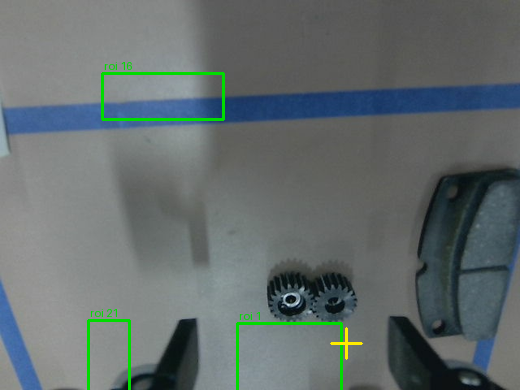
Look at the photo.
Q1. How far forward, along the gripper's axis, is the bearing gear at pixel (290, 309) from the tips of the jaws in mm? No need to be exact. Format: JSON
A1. {"estimate_mm": 18}

